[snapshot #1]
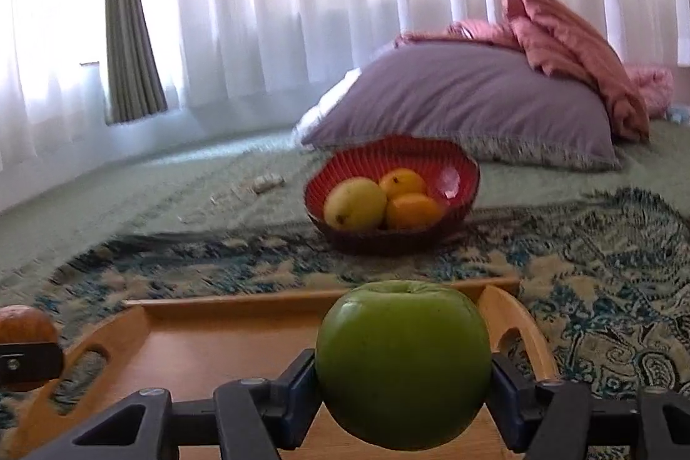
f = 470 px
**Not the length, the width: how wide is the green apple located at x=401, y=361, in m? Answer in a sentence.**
For the green apple located at x=401, y=361, the width is 0.046 metres.

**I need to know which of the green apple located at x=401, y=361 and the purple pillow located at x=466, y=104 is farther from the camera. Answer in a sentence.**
Comparing how far the green apple located at x=401, y=361 and the purple pillow located at x=466, y=104 are from the camera, the farther is the purple pillow.

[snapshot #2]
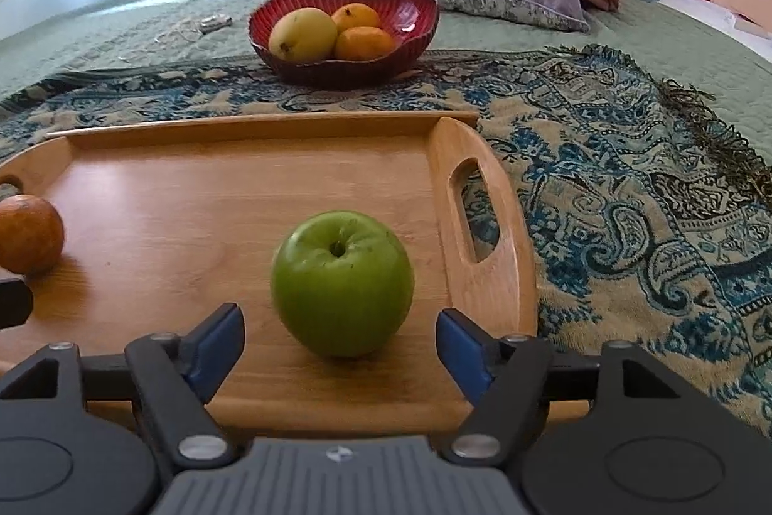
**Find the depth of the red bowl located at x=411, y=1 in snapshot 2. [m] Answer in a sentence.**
The red bowl located at x=411, y=1 in snapshot 2 lies at roughly 0.520 metres from the camera.

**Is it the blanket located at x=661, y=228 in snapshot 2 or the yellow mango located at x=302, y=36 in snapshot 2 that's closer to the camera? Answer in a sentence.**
Checking the blanket located at x=661, y=228 in snapshot 2 against the yellow mango located at x=302, y=36 in snapshot 2, the one with less depth is the blanket.

